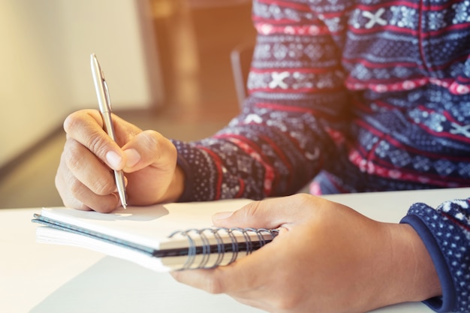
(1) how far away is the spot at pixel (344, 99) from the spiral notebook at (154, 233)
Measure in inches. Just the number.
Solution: 16.2
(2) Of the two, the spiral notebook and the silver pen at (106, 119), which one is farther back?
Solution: silver pen
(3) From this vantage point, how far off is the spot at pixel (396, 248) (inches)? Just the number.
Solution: 26.5
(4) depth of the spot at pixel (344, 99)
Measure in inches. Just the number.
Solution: 39.3
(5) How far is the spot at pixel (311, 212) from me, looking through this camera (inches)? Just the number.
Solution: 26.3
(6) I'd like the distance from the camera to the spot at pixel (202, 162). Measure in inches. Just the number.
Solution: 34.0
